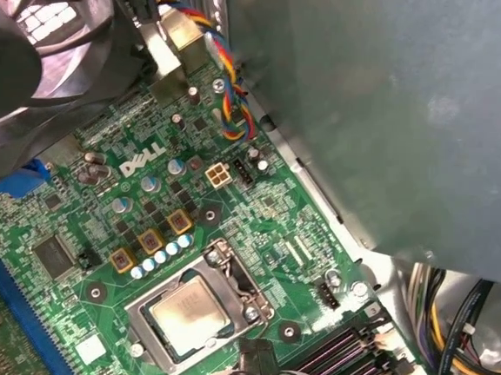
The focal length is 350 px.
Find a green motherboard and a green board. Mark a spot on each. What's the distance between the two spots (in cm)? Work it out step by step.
Green motherboard: pixel (74, 242), depth ≈ 18.7 cm
Green board: pixel (271, 223), depth ≈ 18.5 cm
Difference in the image plane ≈ 10.8 cm
Depth difference = 18.7 - 18.5 = 0.2 cm
Distance = √(difference in the image plane² + depth difference²) = √(10.8² + 0.2²) = 10.8 cm
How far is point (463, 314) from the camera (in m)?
0.166
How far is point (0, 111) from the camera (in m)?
0.104
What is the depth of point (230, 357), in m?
0.181
